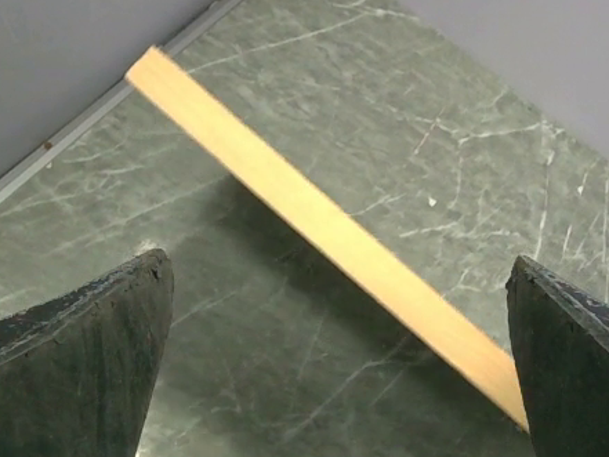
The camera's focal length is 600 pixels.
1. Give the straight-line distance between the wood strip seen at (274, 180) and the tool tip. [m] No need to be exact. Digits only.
0.14
